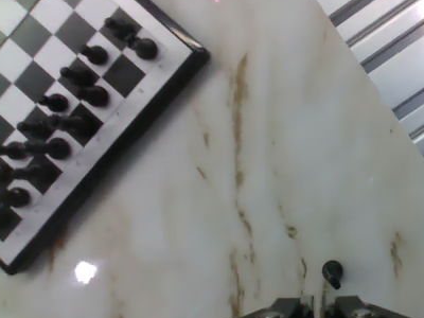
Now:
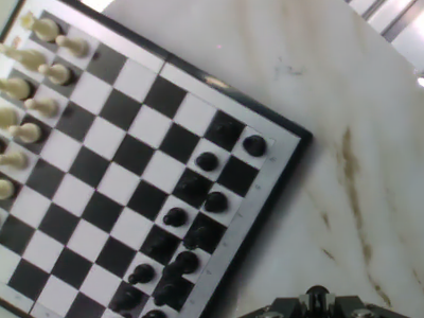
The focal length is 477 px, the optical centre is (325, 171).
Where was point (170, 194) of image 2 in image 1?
[56, 80]
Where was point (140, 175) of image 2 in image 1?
[32, 56]
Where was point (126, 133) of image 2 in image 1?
[28, 12]
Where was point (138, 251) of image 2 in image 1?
[15, 129]
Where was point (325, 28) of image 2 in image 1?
out of view
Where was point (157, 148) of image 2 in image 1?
[53, 34]
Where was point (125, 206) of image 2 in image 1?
[12, 83]
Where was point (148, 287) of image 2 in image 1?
[17, 165]
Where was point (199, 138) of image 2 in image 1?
[95, 31]
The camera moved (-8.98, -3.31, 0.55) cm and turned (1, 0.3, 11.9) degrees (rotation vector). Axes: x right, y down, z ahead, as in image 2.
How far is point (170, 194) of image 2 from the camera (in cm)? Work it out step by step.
Same point in image 1: (56, 80)
Lens distortion: small
With the camera's turn undone = (56, 80) rotated by (-1, -0.3, -11.9) degrees = (41, 146)
Shift in x = 41 - 170 = -129 px
Pixels from centre = 41 - 325 = -284 px
Depth = (focal length * move right - pixels from centre * move ahead) / shift = (477 * (-8.98) - (-284) * 0.55) / (-129) = (-4283.46 - (-156.2)) / (-129) = -4127.26 / (-129) = 32.0 cm
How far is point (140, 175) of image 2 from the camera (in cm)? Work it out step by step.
Same point in image 1: (32, 56)
Lens distortion: small
With the camera's turn undone = (32, 56) rotated by (-1, -0.3, -11.9) degrees = (13, 127)
Shift in x = 13 - 140 = -127 px
Pixels from centre = 13 - 325 = -312 px
Depth = (focal length * move right - pixels from centre * move ahead) / shift = (477 * (-8.98) - (-312) * 0.55) / (-127) = (-4283.46 - (-171.6)) / (-127) = -4111.86 / (-127) = 32.4 cm
